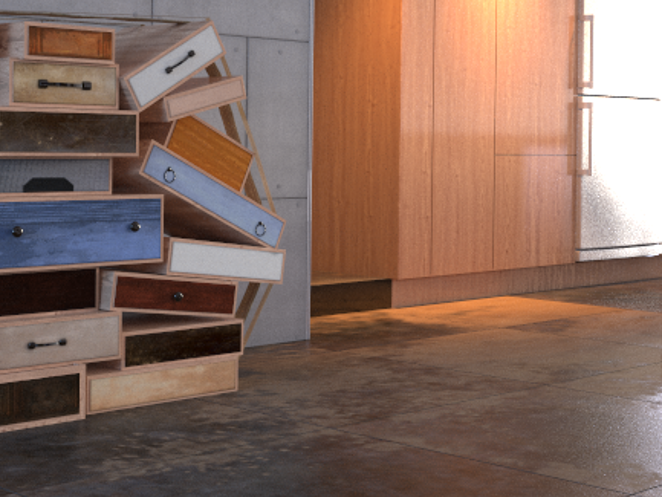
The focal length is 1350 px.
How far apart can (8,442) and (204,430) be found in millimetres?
575

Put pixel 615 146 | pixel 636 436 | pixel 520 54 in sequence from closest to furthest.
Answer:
pixel 636 436, pixel 520 54, pixel 615 146

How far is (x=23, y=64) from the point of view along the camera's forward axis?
4.18 metres

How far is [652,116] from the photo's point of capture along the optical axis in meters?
8.75

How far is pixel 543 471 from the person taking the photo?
368 cm

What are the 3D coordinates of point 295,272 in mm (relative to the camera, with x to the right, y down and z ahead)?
(-154, 106, 6052)

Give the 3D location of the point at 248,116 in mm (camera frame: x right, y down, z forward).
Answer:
(-353, -565, 5802)

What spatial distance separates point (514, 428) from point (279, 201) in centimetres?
205

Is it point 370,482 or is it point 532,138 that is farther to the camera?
point 532,138

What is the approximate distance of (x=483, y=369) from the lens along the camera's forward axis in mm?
5336

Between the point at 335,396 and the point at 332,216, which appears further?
the point at 332,216

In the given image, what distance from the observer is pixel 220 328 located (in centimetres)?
480

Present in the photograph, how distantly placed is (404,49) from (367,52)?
0.82 ft

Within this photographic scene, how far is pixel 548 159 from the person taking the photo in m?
8.09

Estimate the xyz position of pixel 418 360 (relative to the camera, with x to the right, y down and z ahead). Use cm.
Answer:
(36, 45, 555)

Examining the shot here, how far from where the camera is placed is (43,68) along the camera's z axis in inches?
166

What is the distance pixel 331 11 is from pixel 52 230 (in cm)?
354

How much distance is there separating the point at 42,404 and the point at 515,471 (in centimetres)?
150

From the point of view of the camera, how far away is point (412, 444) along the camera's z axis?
13.2ft

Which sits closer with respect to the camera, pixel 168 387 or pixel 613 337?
pixel 168 387

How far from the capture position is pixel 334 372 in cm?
525

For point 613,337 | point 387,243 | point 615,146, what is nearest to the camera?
point 613,337

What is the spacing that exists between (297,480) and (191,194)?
4.66ft
